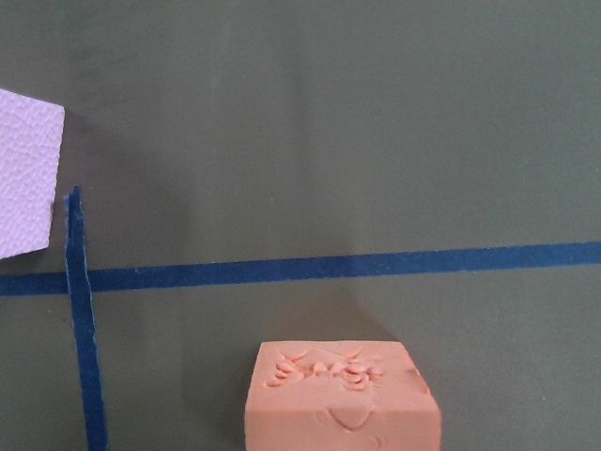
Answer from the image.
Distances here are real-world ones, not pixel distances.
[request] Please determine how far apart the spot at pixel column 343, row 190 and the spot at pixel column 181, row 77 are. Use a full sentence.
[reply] From the spot at pixel column 343, row 190 to the spot at pixel column 181, row 77 it is 8.3 centimeters.
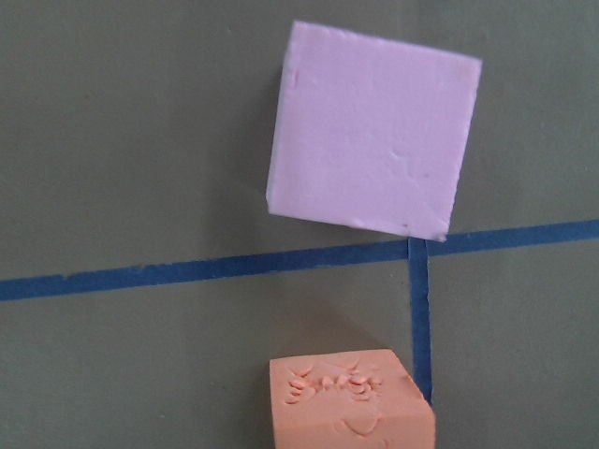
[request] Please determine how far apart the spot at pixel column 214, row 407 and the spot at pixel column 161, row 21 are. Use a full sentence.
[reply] From the spot at pixel column 214, row 407 to the spot at pixel column 161, row 21 it is 18.2 centimeters.
